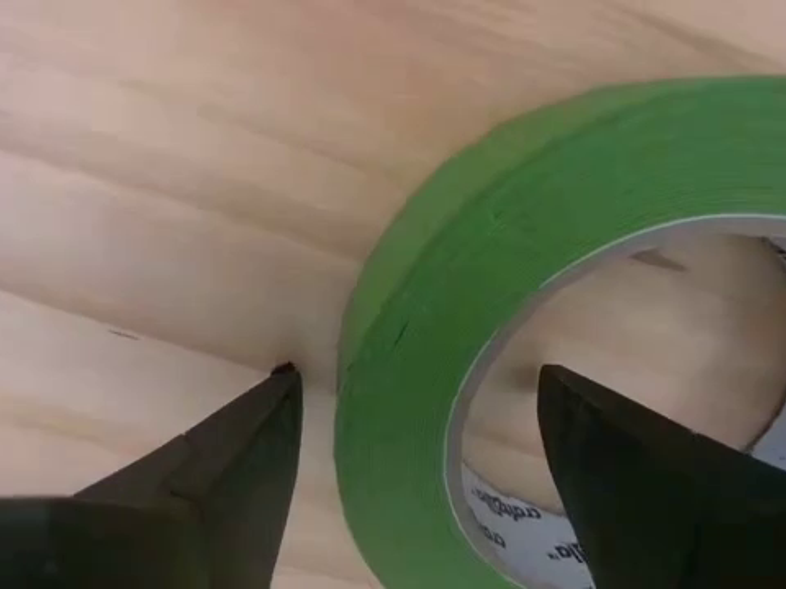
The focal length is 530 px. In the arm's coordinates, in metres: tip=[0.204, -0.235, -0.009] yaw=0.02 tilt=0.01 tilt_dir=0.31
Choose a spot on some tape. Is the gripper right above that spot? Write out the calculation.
Tape: pixel (639, 164)
Going straight down, the gripper lands at: (427, 388)
Gap right in the image ≈ 0.024 m
Gap up in the image ≈ 0.048 m
Image right, in the arm's axes = (cos(yaw), sin(yaw)) = (cos(0.02), sin(0.02)) = (1.000, 0.020)
Image up, in the arm's axes = (-sin(yaw), cos(yaw)) = (-0.020, 1.000)
Move = gap right · image right + gap up · image up = 0.024 · (1.000, 0.020) + 0.048 · (-0.020, 1.000) = (0.023, 0.048) m
Goal = tip + move = (0.204, -0.235) + (0.023, 0.048) = (0.227, -0.187) m
Distance to move = √(0.023² + 0.048²) = 0.053 m
Lined up (within 0.02 m)? 0.053 ≥ 0.02, so no
